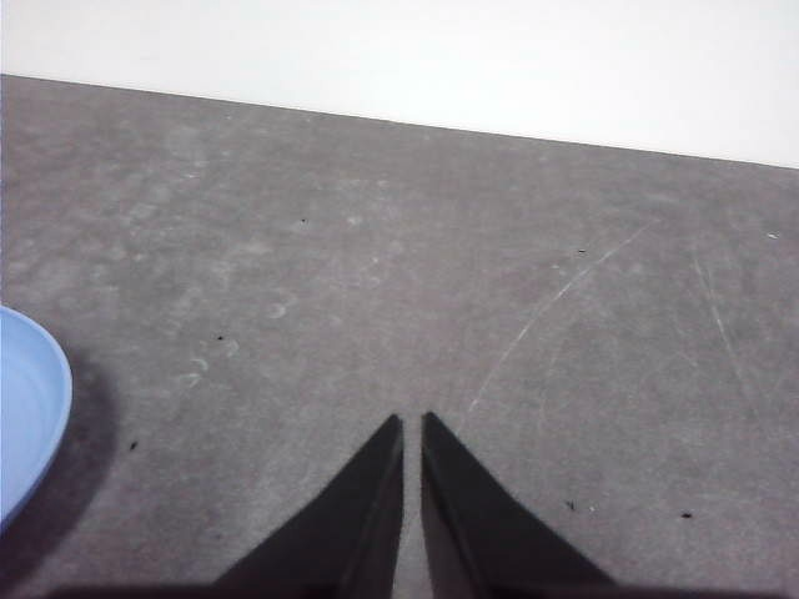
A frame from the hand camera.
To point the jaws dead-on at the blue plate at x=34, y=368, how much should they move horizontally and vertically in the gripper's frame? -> left 17.6 cm, down 5.5 cm
